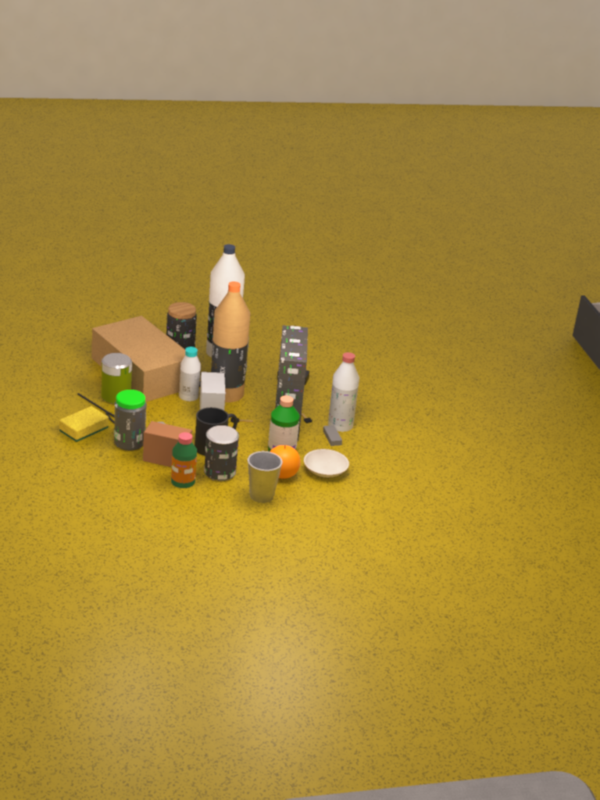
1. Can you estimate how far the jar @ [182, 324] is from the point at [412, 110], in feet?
around 8 feet
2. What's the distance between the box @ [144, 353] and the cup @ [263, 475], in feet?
around 2 feet
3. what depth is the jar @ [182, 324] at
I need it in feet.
around 11 feet
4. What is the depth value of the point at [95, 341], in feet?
around 11 feet
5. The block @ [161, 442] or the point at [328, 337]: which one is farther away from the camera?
the point at [328, 337]
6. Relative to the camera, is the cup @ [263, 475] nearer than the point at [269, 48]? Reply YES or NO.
YES
